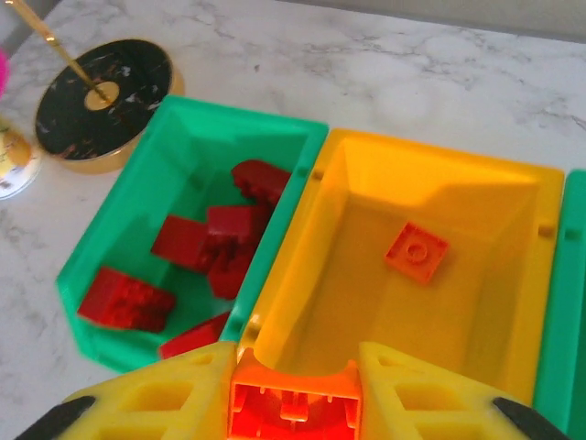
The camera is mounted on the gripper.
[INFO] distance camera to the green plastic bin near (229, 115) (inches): 9.1
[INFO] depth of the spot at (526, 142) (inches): 10.3
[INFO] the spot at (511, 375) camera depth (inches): 5.6
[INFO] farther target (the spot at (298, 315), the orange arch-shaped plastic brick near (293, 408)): spot at (298, 315)
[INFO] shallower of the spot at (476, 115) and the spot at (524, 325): spot at (524, 325)
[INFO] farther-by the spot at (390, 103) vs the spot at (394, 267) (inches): 2.5
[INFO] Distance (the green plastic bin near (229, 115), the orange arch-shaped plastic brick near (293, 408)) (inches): 7.5
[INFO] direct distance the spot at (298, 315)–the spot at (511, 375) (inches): 4.4
